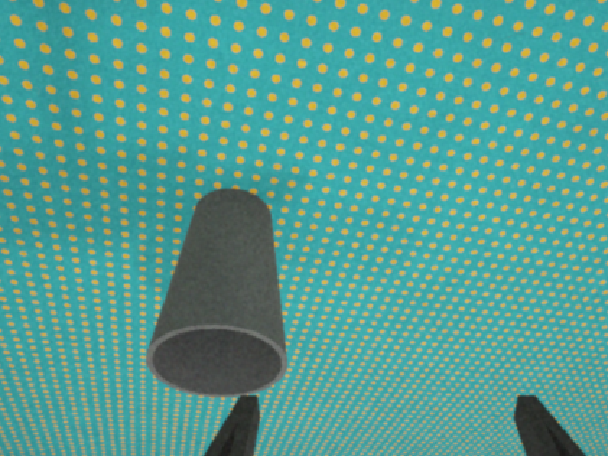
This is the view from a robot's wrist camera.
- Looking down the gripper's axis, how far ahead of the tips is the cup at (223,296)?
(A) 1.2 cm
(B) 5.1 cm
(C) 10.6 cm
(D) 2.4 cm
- C
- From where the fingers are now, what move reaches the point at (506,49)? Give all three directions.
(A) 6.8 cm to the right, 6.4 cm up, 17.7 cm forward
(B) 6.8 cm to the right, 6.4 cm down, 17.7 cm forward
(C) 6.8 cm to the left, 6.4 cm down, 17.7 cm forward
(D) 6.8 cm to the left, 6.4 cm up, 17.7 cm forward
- A
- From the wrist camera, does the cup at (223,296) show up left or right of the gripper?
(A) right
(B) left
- B
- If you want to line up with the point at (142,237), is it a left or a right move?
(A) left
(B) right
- A
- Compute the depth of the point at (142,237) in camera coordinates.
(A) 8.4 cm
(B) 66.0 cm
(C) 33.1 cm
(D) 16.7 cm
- C
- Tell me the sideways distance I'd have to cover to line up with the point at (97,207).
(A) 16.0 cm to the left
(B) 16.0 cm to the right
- A
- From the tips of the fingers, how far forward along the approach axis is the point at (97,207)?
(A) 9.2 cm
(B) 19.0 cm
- B
